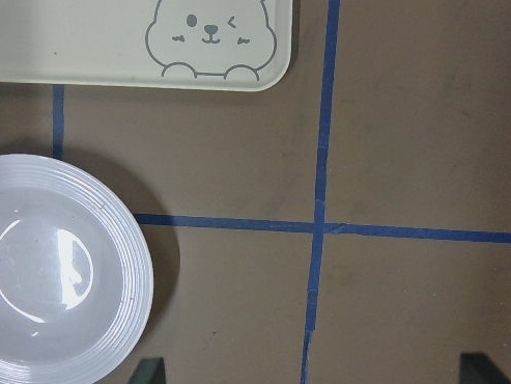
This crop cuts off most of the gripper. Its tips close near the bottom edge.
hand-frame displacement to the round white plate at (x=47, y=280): 23 cm left, 6 cm down, 29 cm forward
